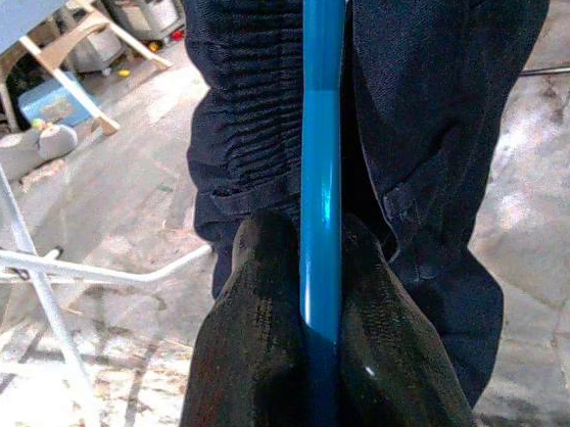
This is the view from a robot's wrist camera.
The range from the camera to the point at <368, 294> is 6.7 centimetres.
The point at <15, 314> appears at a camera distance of 115.6 centimetres.
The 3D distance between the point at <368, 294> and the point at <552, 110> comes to 131.6 centimetres.
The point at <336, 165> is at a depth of 7.4 centimetres.
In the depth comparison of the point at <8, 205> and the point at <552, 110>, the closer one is the point at <8, 205>.
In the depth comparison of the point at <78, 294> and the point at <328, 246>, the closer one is the point at <328, 246>.
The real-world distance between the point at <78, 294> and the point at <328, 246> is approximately 123.1 centimetres.
